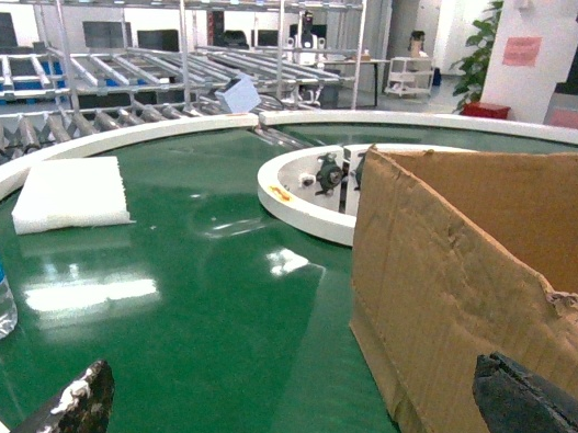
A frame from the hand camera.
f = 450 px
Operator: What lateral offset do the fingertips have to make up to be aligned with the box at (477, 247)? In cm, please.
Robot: right by 10.6
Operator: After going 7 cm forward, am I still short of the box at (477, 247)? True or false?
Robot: true
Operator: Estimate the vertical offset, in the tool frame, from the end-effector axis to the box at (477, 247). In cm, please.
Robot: down by 3.6
